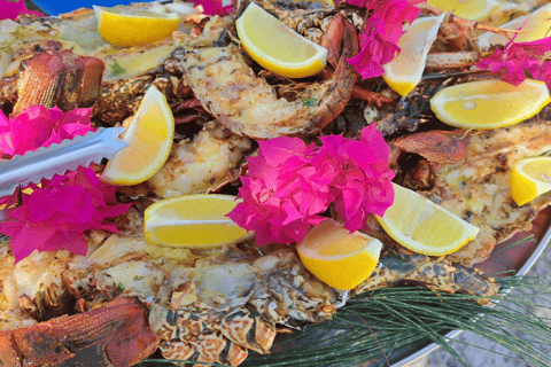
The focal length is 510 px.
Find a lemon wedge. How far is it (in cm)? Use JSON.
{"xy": [193, 221], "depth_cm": 33.0}
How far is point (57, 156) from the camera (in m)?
0.287
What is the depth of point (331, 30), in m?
0.366
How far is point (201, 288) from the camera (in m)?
0.315
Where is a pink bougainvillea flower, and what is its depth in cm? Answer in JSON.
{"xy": [313, 185], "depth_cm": 29.7}
